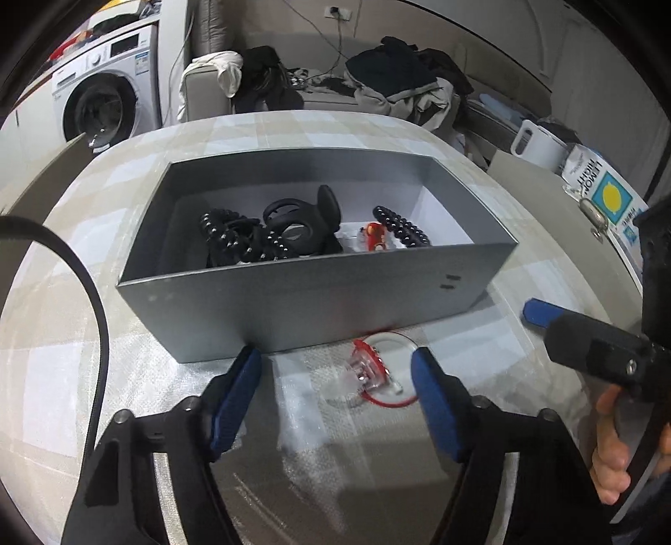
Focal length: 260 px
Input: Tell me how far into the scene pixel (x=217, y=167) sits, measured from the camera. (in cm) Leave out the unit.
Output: 13.2
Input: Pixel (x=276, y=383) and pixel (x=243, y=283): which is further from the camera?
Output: pixel (x=276, y=383)
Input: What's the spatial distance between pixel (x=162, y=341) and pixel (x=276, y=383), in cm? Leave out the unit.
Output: 5.8
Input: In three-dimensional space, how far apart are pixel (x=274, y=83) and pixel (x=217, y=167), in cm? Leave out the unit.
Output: 112.3
